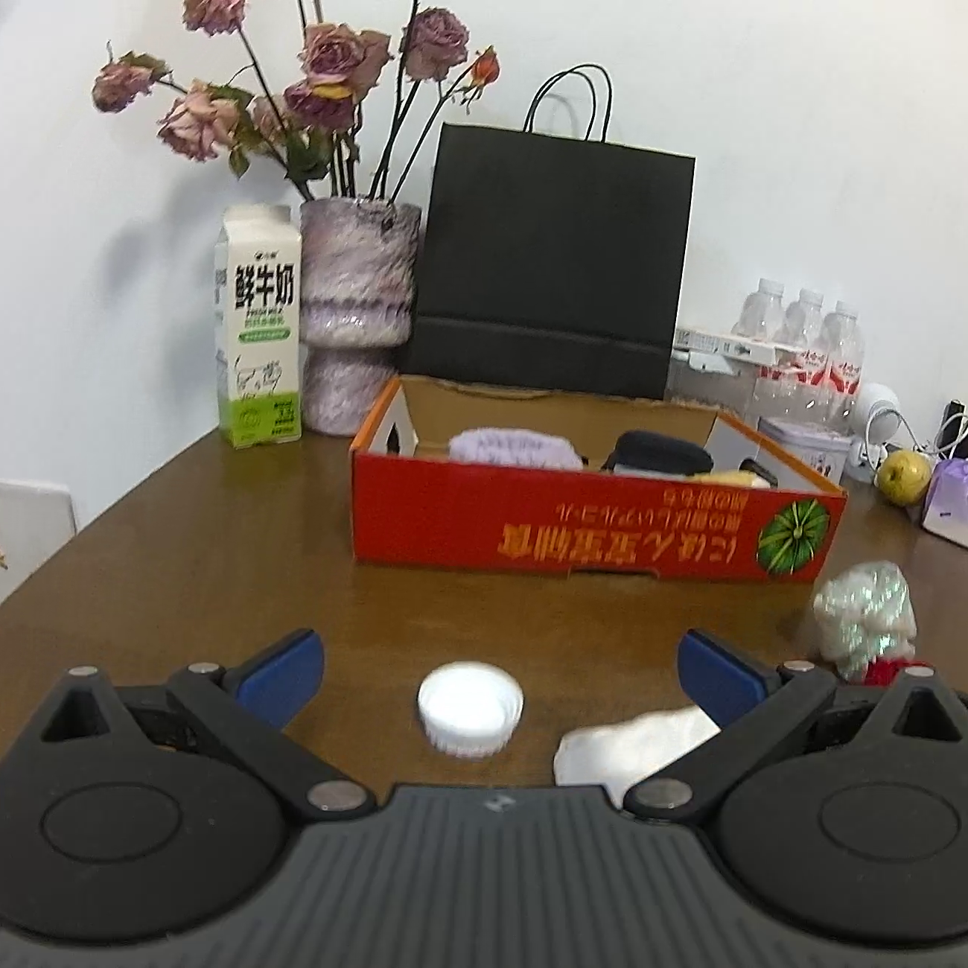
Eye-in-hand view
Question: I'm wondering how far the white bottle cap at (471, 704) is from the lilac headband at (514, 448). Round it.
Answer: 21 cm

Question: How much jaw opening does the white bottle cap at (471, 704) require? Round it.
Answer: 4 cm

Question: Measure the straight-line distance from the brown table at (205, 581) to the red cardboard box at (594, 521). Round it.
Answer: 23 cm

